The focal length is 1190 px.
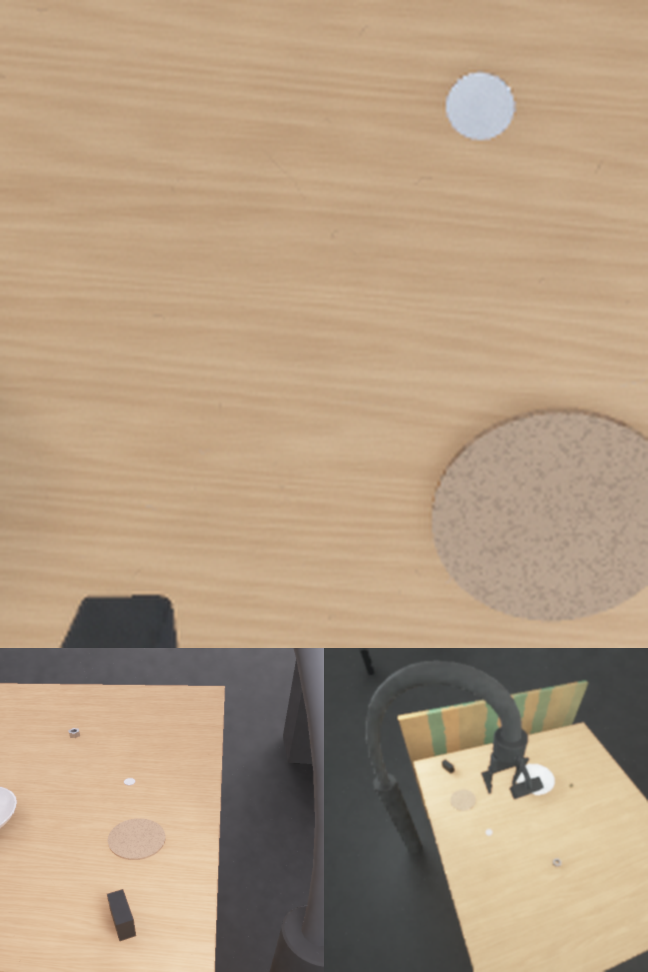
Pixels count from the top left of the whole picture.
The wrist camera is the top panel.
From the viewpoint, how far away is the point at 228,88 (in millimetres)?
410

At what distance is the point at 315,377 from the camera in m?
0.46

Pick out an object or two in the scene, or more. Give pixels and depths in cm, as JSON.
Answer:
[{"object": "coaster", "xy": [556, 515], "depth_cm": 47.0}, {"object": "coin", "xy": [481, 104], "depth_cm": 40.2}]

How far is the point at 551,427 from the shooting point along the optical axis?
0.45 m

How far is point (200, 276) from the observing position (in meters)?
0.44

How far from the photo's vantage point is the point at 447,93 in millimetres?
403

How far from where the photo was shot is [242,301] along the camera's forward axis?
0.45m
